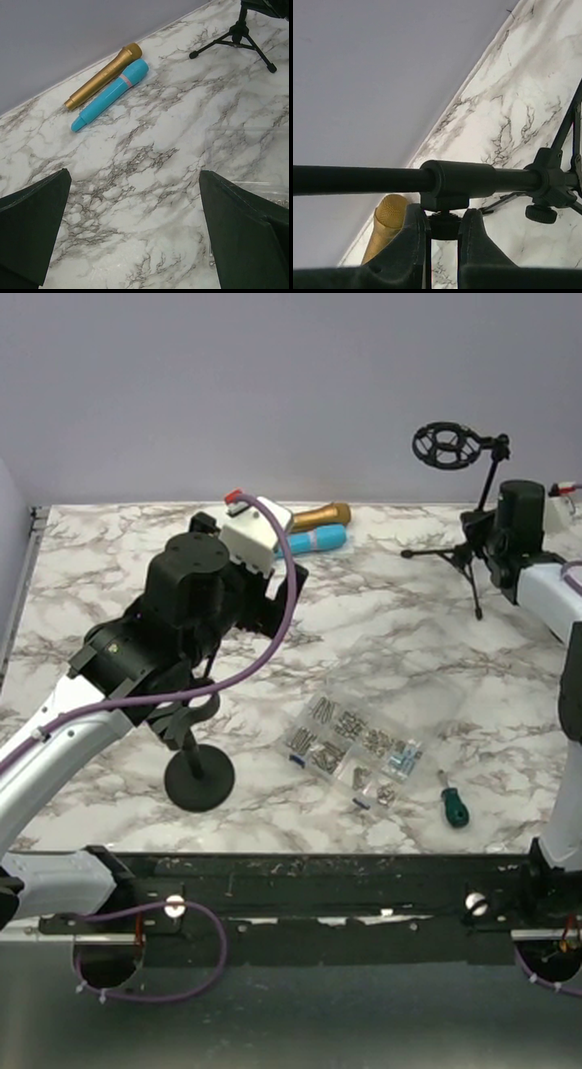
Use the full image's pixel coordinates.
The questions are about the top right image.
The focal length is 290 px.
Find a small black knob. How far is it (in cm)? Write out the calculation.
Location: (444, 227)
Endpoints: (430, 226), (459, 226)
Apparent span = 459 - 430 = 29 px
Physical span: about 1.2 cm
Depth = focal length * physical span / apparent span = 290 * 1.2 / 29 = 12.0 cm
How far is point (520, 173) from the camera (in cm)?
17.1
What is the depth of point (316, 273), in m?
0.034
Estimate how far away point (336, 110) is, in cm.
30.8
